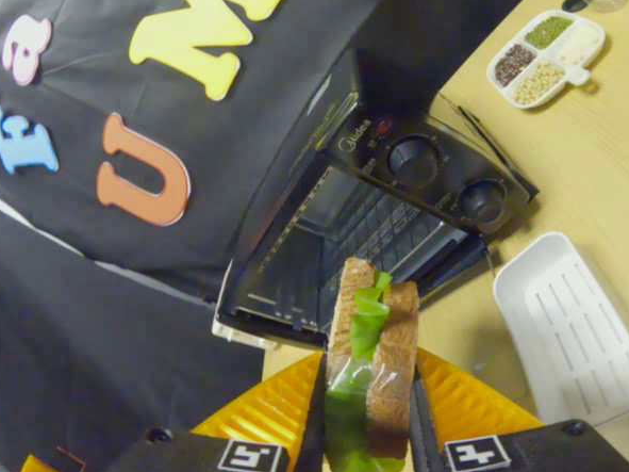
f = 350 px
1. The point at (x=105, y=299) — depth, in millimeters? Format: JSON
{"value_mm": 749}
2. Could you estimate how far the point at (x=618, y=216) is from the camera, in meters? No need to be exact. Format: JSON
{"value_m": 0.18}
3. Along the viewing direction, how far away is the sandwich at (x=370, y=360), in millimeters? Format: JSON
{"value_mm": 112}
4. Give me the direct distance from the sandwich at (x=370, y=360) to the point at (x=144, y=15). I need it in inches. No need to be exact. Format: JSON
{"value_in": 31}
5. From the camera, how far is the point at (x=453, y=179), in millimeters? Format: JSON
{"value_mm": 212}
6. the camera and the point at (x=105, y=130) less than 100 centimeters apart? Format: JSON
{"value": true}
